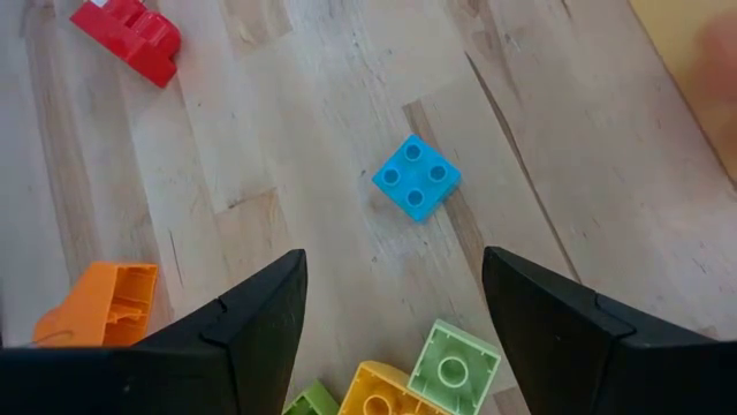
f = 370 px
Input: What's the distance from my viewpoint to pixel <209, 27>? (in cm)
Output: Around 25.7 cm.
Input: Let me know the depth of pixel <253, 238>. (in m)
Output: It's about 0.226 m away.
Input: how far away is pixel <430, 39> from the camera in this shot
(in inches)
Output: Somewhere near 8.5 in.
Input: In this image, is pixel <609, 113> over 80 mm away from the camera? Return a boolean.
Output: True
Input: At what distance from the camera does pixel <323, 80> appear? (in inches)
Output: The camera is 9.0 in from pixel <323, 80>.
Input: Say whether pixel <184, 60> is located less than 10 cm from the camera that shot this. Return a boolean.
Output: False
